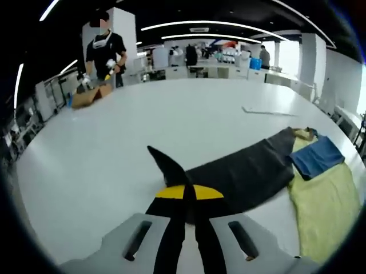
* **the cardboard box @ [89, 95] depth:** 25.1 inches
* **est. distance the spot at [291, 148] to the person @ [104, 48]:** 57.7 inches
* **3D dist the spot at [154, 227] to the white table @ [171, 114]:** 15.0 inches
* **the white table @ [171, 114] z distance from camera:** 16.2 inches
